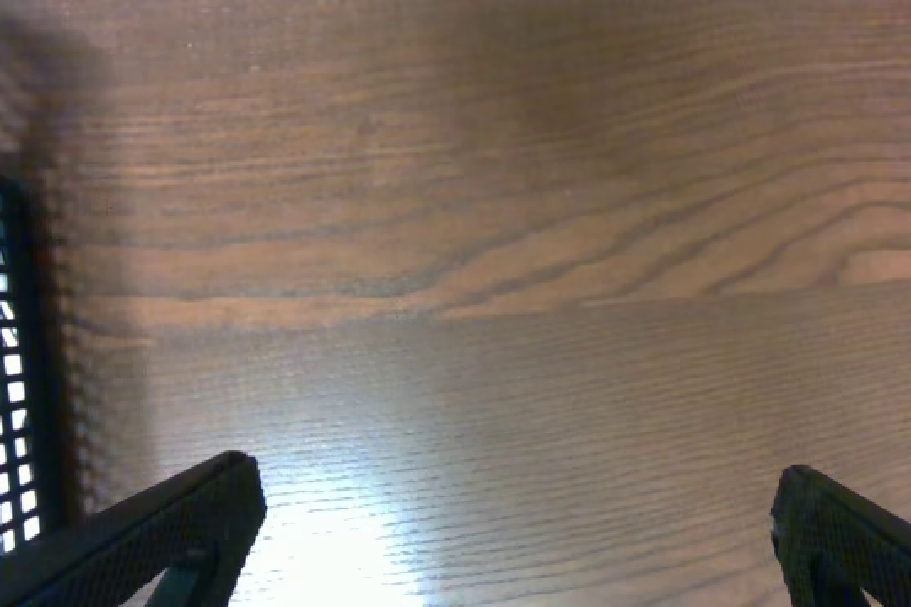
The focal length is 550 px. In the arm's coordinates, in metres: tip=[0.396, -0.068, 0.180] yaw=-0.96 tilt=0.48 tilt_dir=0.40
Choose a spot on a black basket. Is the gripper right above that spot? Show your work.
Black basket: pixel (21, 488)
Going straight down, the gripper lands at: (476, 383)
Offset right in the picture: about -0.204 m
Offset up in the picture: about -0.043 m
Picture right, in the arm's axes = (cos(yaw), sin(yaw)) = (cos(-0.96), sin(-0.96)) = (0.574, -0.819)
Picture up, in the arm's axes = (-sin(yaw), cos(yaw)) = (0.819, 0.574)
Move = offset right * picture right + offset up * picture up = -0.204 * (0.574, -0.819) + (-0.043) * (0.819, 0.574) = (-0.152, 0.142) m
Target = tip + move = (0.396, -0.068) + (-0.152, 0.142) = (0.244, 0.074) m
Distance to move = sqrt((-0.152)^2 + 0.142^2) = 0.208 m
Lined up (within 0.02 m)? 0.208 >= 0.02, so no
